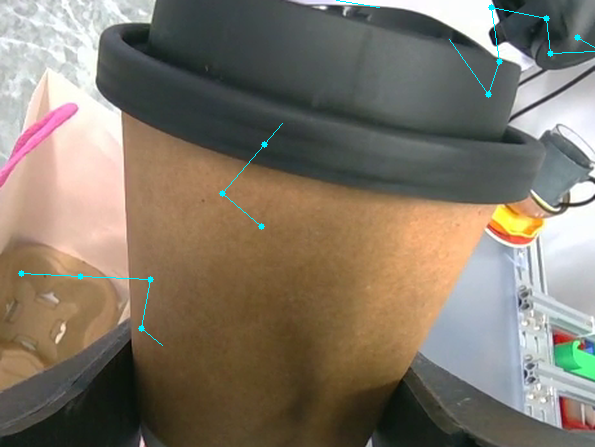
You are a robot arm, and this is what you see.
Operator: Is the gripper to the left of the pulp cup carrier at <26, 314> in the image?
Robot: no
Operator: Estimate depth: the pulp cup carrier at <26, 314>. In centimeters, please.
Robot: 43.9 centimetres
